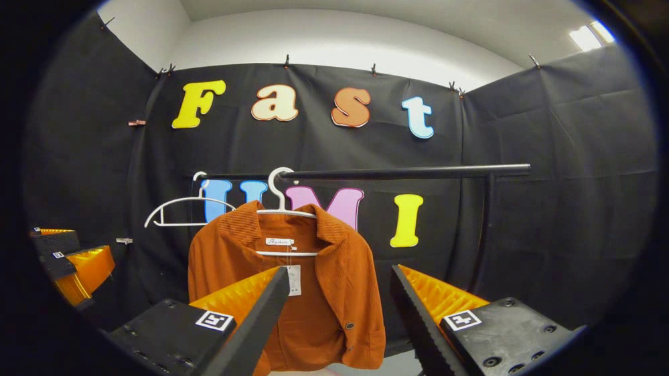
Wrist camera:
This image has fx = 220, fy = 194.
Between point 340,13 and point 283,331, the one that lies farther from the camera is point 340,13.
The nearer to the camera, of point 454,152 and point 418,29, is point 454,152.
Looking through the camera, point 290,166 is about 92.7 cm away.
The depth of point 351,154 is 97.2 cm.
